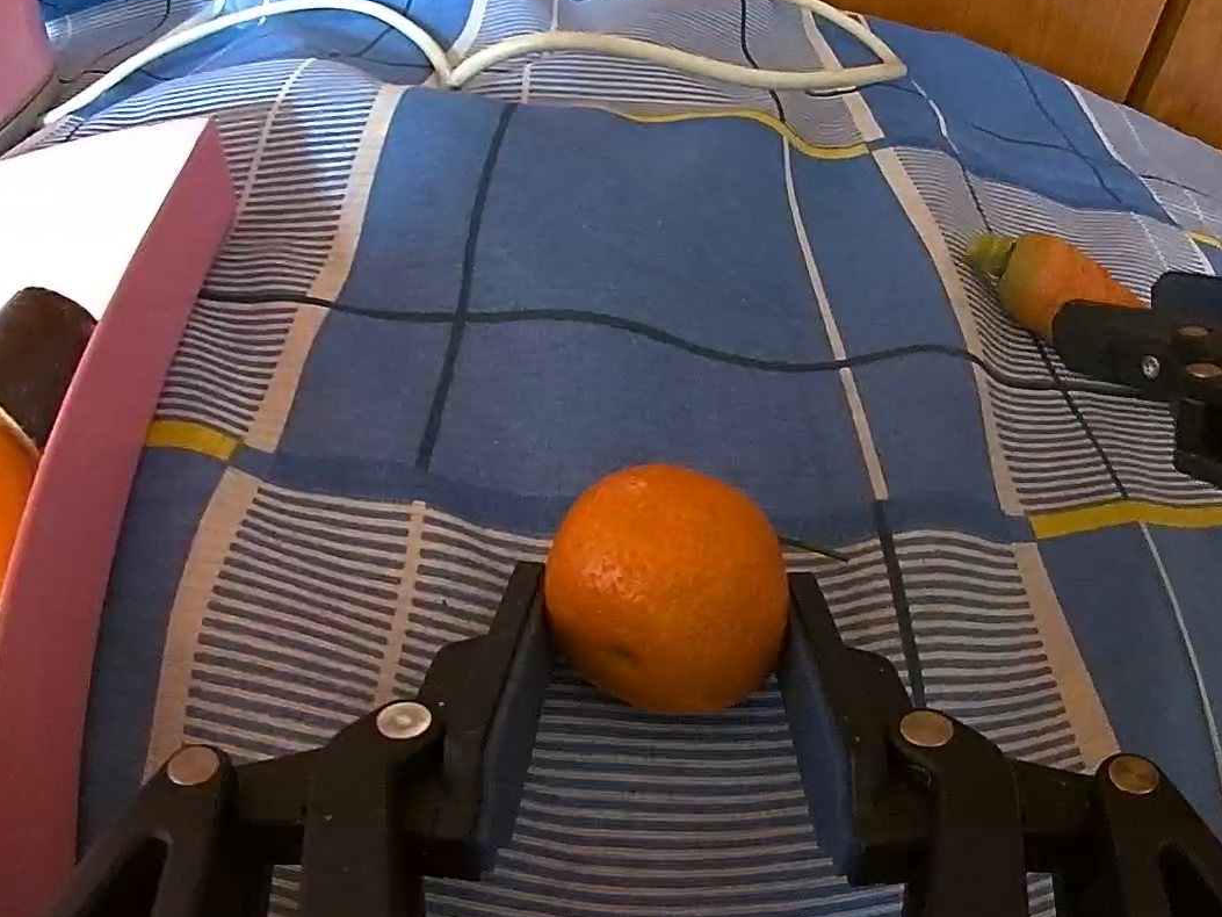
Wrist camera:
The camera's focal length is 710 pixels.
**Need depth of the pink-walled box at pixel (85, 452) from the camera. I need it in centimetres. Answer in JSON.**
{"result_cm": 9.5}

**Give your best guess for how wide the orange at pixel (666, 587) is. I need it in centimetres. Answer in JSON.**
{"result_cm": 3.7}

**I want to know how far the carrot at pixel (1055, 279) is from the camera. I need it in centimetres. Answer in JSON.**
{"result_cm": 17.8}

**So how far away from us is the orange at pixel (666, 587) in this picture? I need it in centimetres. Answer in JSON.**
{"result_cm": 9.5}

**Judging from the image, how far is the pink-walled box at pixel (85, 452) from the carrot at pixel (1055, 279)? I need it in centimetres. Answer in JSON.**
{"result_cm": 23.3}

